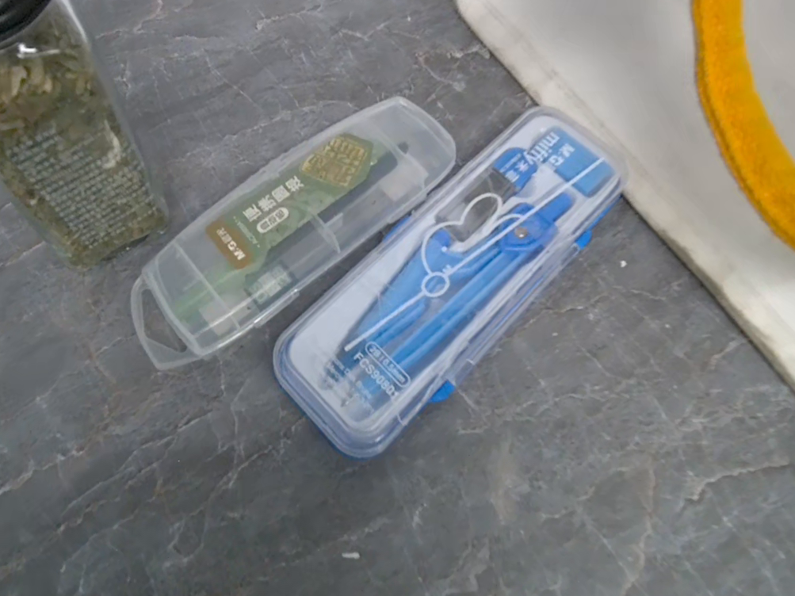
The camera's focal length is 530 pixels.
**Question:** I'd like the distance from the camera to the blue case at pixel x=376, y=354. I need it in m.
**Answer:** 0.178 m

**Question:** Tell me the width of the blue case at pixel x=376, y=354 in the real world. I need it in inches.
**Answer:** 2.1 in

